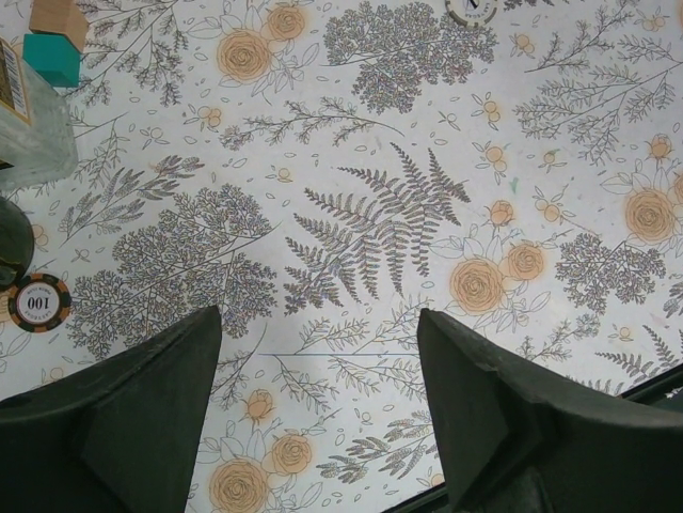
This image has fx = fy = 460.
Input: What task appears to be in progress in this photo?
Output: No clear task is evident; the gripper is open and holds nothing.
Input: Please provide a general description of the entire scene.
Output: The photo looks down on a pale surface decorated with a printed pattern of ferns, leafy sprigs and orange flowers. Two dark gripper fingers extend into view from the bottom, and much of the surface between and beyond them is clear. Along the left side are a transparent container, a dark rounded object, a round chip, and small teal and brown blocks, while another round object is partly visible at the top.
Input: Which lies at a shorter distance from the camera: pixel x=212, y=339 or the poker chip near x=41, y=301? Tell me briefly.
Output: Going with pixel x=212, y=339.
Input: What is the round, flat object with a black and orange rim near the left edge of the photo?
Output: A poker chip marked 100.
